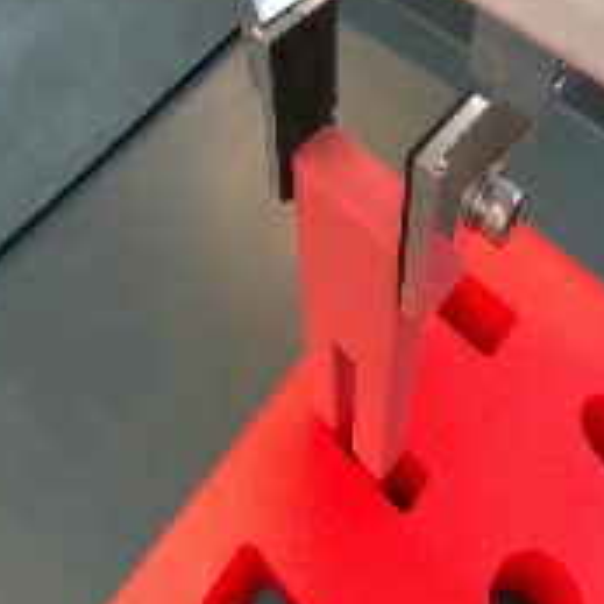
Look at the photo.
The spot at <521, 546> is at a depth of 8 in.
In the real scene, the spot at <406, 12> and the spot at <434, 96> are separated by 3 in, point to point.
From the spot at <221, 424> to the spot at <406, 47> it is 10 in.
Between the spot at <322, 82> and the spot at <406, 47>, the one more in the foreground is the spot at <322, 82>.
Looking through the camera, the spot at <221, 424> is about 11 in away.
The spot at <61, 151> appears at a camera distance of 14 in.
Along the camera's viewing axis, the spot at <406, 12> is 17 in out.
